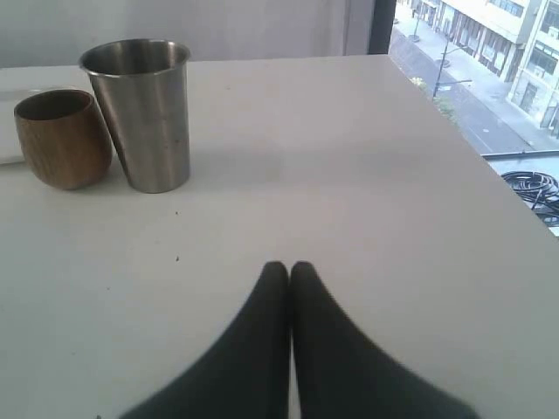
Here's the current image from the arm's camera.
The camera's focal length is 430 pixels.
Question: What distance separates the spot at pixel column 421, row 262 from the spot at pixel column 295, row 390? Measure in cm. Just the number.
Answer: 31.4

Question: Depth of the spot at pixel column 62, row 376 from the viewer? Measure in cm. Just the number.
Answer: 26.3

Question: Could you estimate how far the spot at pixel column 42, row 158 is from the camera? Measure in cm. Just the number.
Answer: 38.4

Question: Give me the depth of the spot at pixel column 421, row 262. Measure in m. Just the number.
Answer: 0.352

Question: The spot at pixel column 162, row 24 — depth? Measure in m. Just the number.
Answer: 0.727

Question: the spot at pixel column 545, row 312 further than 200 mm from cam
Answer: yes

